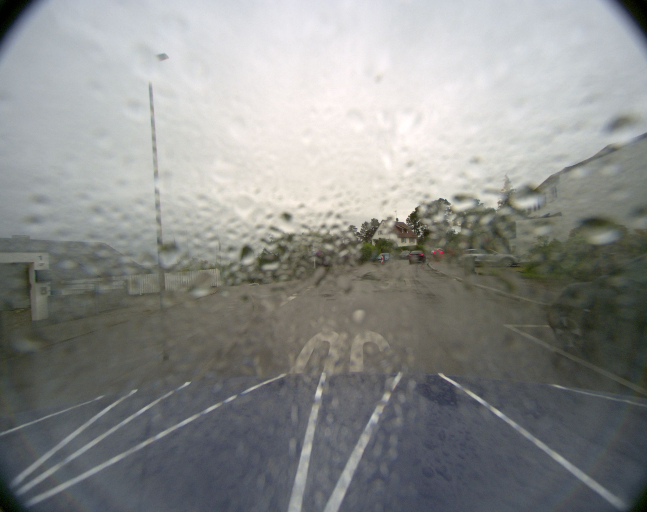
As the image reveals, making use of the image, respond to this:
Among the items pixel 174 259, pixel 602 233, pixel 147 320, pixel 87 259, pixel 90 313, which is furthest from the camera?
pixel 87 259

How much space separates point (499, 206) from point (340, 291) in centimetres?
2802

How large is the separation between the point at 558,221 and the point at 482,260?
8266mm

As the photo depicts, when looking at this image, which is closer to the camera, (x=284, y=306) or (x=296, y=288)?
(x=284, y=306)

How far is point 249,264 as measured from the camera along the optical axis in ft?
249

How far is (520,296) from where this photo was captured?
766 centimetres

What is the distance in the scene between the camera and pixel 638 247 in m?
4.84

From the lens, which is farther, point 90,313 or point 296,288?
point 296,288

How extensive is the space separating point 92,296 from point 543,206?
3530 cm

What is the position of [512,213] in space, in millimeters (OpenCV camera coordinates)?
(21537, -5121, 26017)

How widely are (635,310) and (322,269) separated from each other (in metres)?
18.7

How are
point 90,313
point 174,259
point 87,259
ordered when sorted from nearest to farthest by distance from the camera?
point 90,313 → point 174,259 → point 87,259

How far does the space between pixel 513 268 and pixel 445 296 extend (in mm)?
13815

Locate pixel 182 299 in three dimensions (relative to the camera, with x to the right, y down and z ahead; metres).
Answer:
(-6.32, 1.83, 10.07)

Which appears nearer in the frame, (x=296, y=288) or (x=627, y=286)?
(x=627, y=286)

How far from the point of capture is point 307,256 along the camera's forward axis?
2165cm

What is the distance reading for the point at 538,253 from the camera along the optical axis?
10807 mm

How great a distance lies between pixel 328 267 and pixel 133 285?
14.7 meters

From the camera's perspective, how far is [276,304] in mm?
8268

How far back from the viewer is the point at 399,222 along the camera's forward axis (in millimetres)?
69503

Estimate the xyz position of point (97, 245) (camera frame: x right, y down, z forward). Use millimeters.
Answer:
(-17759, -983, 17760)

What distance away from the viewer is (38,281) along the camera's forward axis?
7.58 metres

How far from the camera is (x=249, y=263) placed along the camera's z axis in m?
77.3
